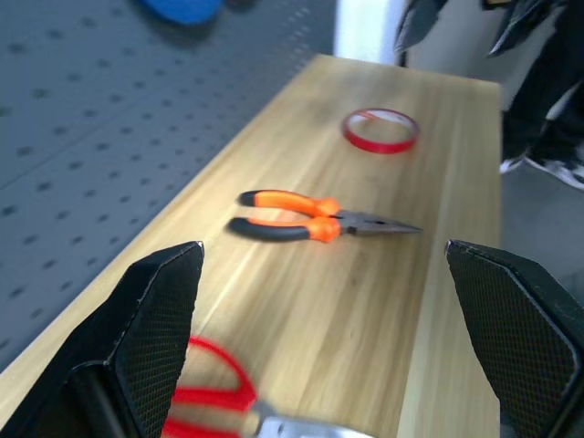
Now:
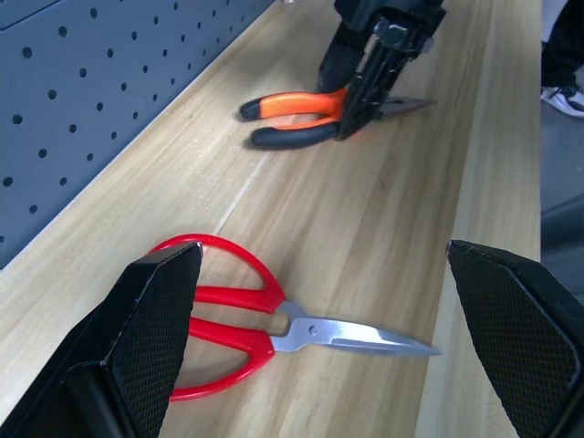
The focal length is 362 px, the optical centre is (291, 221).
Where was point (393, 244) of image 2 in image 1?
[361, 340]
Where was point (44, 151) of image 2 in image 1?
[50, 261]
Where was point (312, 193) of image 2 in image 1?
[288, 291]
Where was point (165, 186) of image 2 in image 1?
hidden
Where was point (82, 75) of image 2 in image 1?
[88, 194]
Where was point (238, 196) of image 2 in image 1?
[221, 296]
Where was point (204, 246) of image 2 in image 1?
[187, 346]
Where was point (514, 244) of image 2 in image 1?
hidden
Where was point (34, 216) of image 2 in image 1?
[35, 320]
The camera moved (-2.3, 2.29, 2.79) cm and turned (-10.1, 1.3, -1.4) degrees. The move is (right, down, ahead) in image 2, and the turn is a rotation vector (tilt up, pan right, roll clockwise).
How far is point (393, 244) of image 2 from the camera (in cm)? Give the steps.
Same point in image 1: (361, 340)
Lens distortion: small
With the camera's turn undone = (361, 340) rotated by (10.1, -1.3, 1.4) degrees = (348, 274)
Disparity in x = 348 − 393 = -45 px
Pixels from centre = 348 − 291 = 57 px
Depth = (focal length × move right − pixels from centre × move ahead) ÷ disparity = (362 × (-2.3) − 57 × 2.79) ÷ (-45) = (-832.6 − 159.03) ÷ (-45) = -991.63 ÷ (-45) = 22.0 cm
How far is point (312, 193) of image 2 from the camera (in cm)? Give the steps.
Same point in image 1: (288, 291)
Lens distortion: small
With the camera's turn undone = (288, 291) rotated by (10.1, -1.3, 1.4) degrees = (279, 226)
Disparity in x = 279 − 312 = -33 px
Pixels from centre = 279 − 291 = -12 px
Depth = (focal length × move right − pixels from centre × move ahead) ÷ disparity = (362 × (-2.3) − (-12) × 2.79) ÷ (-33) = (-832.6 − (-33.48)) ÷ (-33) = -799.12 ÷ (-33) = 24.2 cm
